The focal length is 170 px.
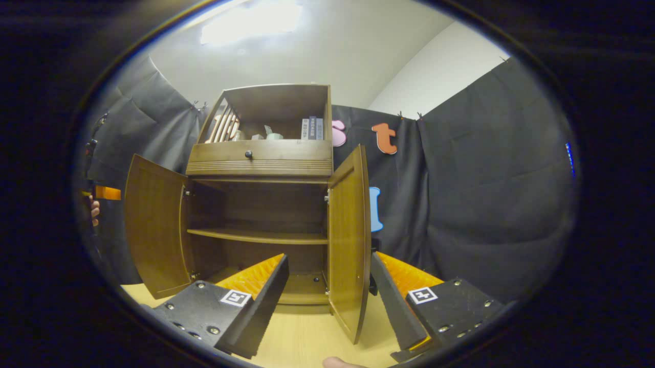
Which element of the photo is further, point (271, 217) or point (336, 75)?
point (336, 75)

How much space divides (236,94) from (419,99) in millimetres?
1651

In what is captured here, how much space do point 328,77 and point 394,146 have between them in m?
1.708

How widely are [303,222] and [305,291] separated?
40.7 centimetres

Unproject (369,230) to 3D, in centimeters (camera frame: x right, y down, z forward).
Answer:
(6.7, 7.7, 25.1)

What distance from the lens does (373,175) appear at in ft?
3.345

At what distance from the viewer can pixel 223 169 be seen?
0.479 meters

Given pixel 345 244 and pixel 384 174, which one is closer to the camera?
pixel 345 244

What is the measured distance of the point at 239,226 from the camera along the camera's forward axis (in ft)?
2.462

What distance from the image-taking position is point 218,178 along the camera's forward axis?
482 mm

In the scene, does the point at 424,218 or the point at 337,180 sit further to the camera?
the point at 424,218

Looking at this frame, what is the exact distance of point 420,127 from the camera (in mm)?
1196

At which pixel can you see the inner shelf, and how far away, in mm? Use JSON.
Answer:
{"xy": [255, 236], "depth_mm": 530}

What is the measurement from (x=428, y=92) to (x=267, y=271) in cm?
186.5

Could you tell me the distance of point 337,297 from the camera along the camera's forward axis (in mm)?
385

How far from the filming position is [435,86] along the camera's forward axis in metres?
1.034

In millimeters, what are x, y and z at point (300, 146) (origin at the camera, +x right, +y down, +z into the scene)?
(-96, -161, 546)

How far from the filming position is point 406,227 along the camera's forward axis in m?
0.988
